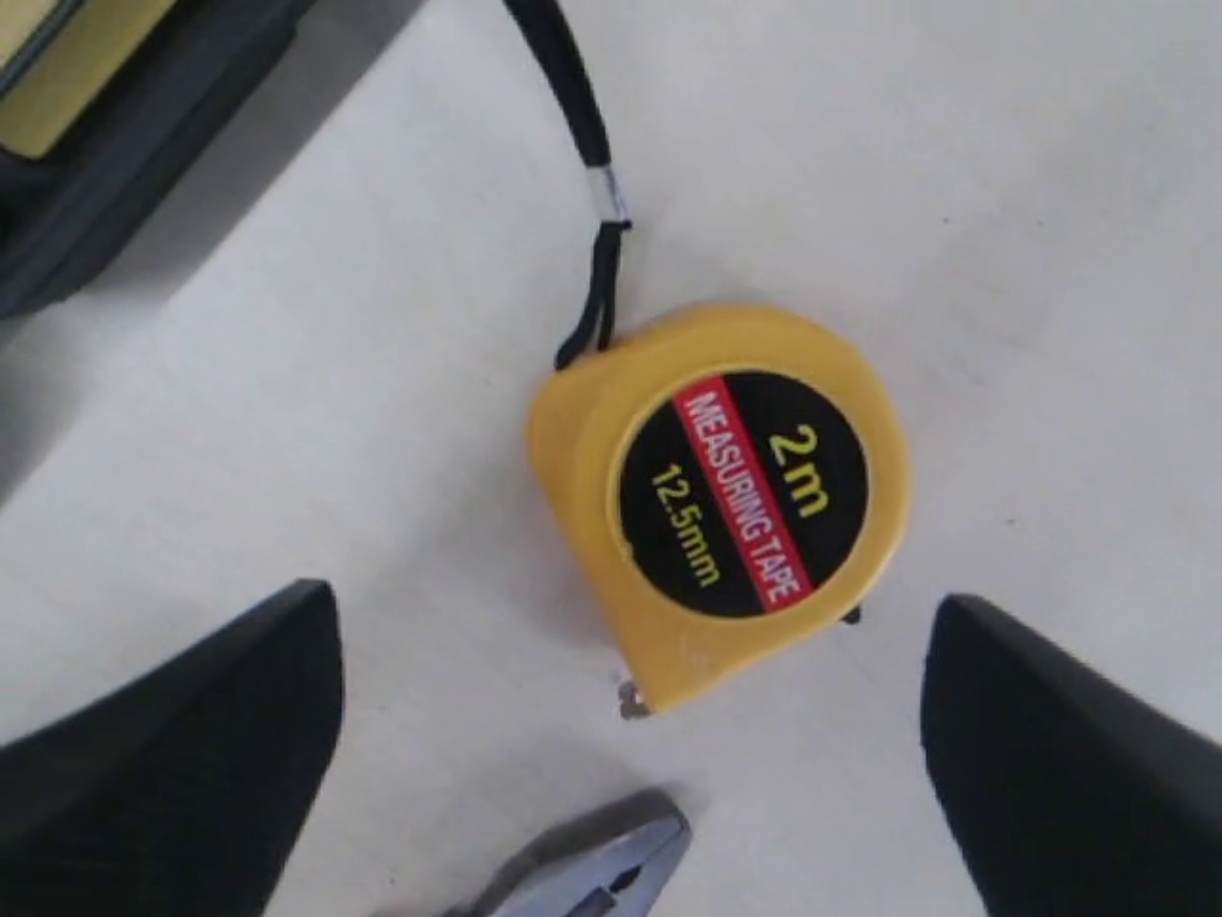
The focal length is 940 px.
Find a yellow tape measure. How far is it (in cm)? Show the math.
Position in the image: (718, 459)
Opposite edges: (579, 556), (891, 404)
Span in pixels = sqrt((891 - 579)**2 + (556 - 404)**2) = 347 px
True span ~ 6.0 cm
Distance = focal length * true span / span in pixels = 940 * 6.0 / 347 = 16.3 cm
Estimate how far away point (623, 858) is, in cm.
17.9
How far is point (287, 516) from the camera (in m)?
0.171
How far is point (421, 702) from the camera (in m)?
0.180
